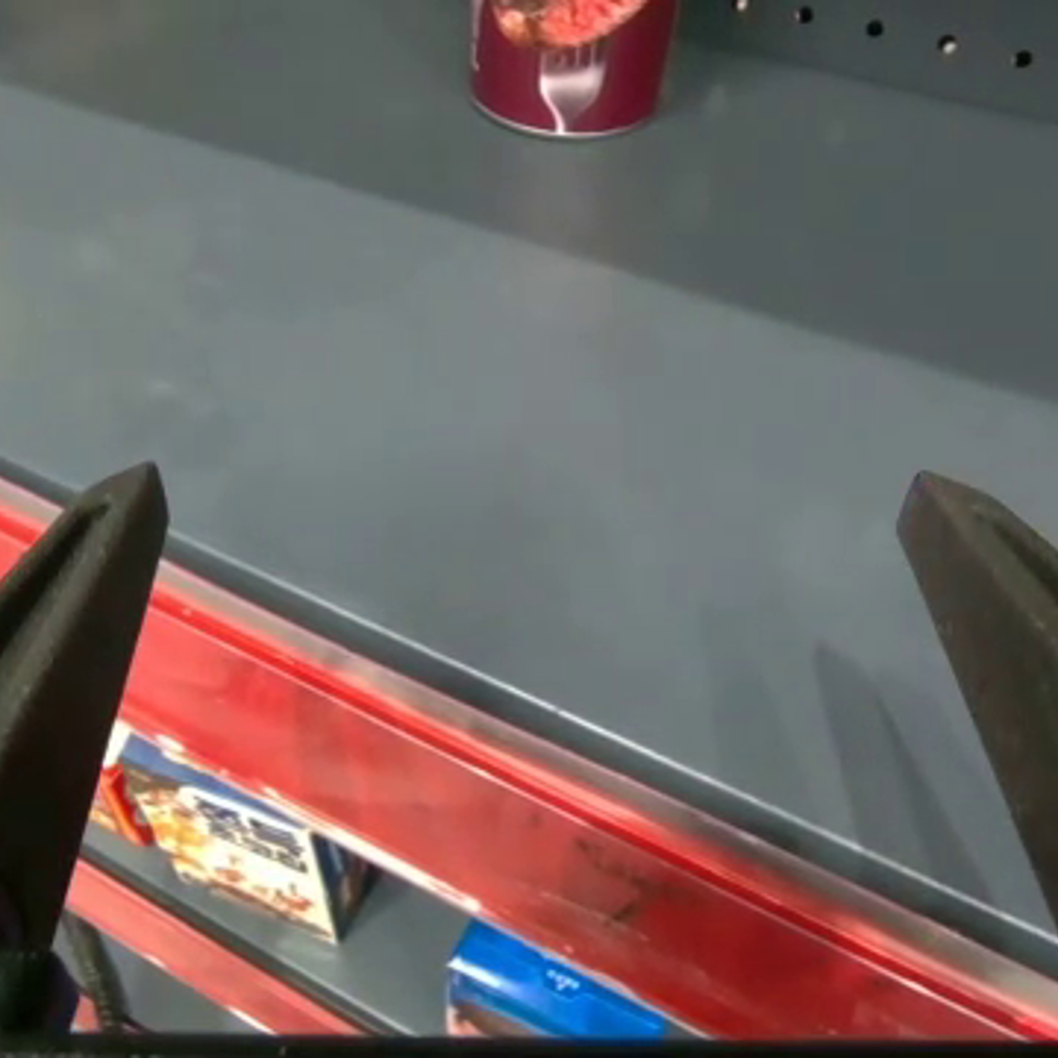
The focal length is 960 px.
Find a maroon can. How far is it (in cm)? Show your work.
Pixel: (565, 54)
Endpoints: (474, 69), (662, 69)
Size in pixels = 662 − 474 = 188 px
Physical size ≈ 6.2 cm
Distance from the camera = focal length × physical size ÷ size in pixels = 960 × 6.2 ÷ 188 = 31.7 cm
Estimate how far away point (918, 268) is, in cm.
26.7
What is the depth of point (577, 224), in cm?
28.0
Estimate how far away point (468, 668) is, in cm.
19.2
